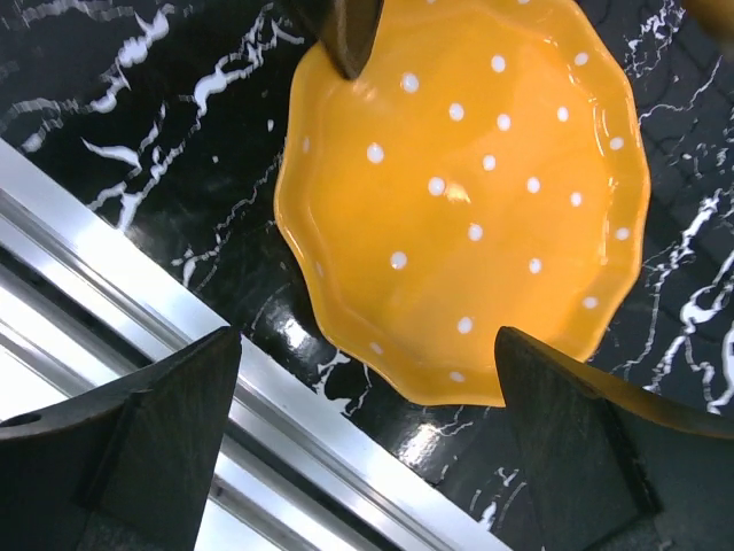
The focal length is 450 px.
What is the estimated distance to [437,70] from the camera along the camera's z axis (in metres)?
0.201

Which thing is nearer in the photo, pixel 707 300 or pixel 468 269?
pixel 468 269

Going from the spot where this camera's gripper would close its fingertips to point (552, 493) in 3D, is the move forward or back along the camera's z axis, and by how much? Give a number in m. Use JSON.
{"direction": "back", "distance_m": 0.045}

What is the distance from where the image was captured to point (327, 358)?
21.2 cm

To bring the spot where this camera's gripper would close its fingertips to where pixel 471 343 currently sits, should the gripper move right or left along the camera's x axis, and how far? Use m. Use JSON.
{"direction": "right", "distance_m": 0.051}

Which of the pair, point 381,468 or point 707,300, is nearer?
point 381,468

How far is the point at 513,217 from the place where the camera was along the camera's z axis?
223 millimetres

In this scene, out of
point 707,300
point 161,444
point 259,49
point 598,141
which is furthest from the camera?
point 707,300

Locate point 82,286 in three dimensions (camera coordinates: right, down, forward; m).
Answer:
(-0.121, 0.002, 0.186)

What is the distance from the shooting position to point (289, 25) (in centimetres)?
21.5

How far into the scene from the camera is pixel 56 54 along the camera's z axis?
0.187 meters

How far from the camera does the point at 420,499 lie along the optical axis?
0.727ft

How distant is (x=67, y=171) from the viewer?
0.186m

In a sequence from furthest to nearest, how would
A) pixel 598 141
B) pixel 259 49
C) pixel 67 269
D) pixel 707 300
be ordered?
pixel 707 300 > pixel 598 141 > pixel 259 49 > pixel 67 269

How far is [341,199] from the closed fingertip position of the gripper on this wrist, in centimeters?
7.5

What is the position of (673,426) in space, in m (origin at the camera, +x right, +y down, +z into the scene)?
(0.046, 0.022, 0.068)

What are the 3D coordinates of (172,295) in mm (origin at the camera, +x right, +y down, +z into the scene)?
(-87, 7, 195)

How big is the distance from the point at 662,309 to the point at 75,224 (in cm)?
31.5

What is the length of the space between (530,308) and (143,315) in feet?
0.602

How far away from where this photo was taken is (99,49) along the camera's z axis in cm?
19.1

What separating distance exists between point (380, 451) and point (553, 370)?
0.136 m

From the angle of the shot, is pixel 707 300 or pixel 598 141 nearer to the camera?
pixel 598 141

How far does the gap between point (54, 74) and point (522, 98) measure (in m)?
0.209

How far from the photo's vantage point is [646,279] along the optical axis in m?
0.268

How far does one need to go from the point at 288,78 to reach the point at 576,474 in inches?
7.90

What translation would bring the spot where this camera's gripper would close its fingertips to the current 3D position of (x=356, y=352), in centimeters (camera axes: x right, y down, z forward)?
(-0.5, 1.2, 4.9)

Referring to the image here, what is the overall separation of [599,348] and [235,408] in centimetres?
20.0
